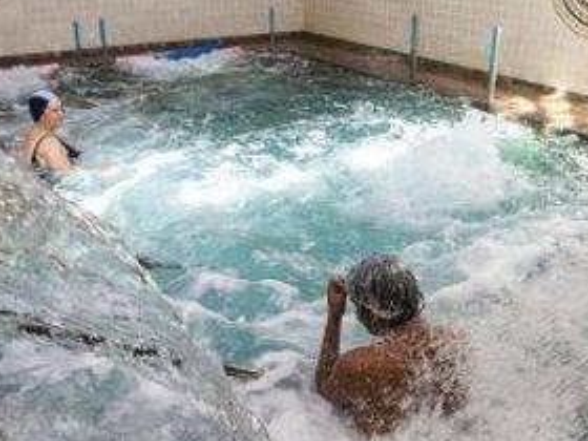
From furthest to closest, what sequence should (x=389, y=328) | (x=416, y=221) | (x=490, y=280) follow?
(x=416, y=221), (x=490, y=280), (x=389, y=328)

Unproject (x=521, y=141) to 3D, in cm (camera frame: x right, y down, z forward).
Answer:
(260, -90, 819)

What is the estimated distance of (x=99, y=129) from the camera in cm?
870

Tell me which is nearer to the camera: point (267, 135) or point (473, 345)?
point (473, 345)

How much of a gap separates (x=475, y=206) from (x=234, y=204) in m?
2.33

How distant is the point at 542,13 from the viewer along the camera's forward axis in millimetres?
9963

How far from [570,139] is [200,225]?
4.52 metres

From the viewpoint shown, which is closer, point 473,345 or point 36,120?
point 473,345

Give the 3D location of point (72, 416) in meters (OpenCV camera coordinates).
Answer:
(-1.19, 1.05, 3.46)

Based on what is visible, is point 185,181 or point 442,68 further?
point 442,68

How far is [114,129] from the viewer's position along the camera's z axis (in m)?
8.73

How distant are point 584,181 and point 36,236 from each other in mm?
5596

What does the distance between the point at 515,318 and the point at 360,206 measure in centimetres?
248

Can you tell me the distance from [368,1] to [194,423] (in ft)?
36.1

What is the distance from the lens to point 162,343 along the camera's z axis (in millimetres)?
3578

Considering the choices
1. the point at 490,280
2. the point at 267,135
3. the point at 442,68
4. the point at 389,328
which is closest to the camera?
the point at 389,328

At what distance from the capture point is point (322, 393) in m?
3.58

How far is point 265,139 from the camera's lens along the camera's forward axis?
8.57 metres

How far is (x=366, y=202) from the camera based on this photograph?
22.3ft

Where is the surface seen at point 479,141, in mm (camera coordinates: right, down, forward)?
(2009, -856, 7731)

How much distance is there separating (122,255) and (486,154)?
16.2 ft

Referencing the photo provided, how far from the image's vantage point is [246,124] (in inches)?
358

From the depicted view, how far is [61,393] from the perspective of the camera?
3.63 m
